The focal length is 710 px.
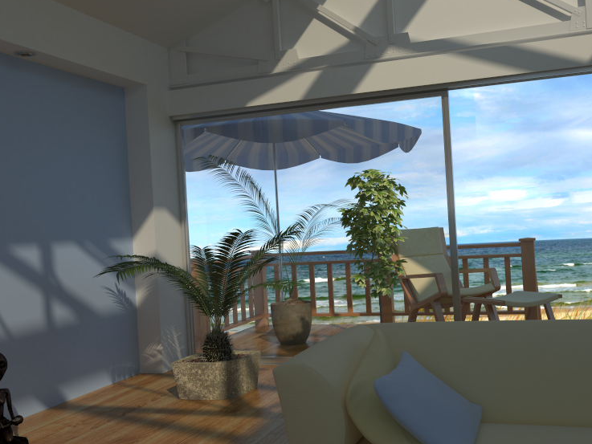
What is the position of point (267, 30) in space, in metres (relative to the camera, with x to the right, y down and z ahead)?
(-0.22, -1.48, 5.52)

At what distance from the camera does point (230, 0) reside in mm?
5414

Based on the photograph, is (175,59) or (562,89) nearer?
(175,59)

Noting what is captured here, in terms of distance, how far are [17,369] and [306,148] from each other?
2.55 meters

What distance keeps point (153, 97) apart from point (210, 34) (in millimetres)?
697

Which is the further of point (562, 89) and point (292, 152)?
point (562, 89)

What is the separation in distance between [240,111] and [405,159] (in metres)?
1.34

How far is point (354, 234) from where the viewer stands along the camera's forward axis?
15.3 ft

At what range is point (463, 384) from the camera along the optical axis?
2.55 m

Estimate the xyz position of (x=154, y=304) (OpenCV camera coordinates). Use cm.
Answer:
(-108, 63, 544)

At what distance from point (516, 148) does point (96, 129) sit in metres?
7.74

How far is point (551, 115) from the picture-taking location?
11.0m

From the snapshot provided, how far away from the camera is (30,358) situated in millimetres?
4379

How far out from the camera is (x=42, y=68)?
4.64 metres

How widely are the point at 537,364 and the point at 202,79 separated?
3.90m

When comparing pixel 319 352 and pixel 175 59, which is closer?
pixel 319 352

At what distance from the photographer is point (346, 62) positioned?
525 cm

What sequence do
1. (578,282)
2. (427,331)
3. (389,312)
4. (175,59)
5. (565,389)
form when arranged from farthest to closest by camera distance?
(578,282) → (175,59) → (389,312) → (427,331) → (565,389)

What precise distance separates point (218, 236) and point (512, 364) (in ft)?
11.5

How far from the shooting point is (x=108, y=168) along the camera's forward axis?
17.2 ft

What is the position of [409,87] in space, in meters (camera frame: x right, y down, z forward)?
(0.81, -0.96, 5.08)

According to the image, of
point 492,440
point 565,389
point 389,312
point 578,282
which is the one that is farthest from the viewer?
point 578,282

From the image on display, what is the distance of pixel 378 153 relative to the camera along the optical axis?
207 inches
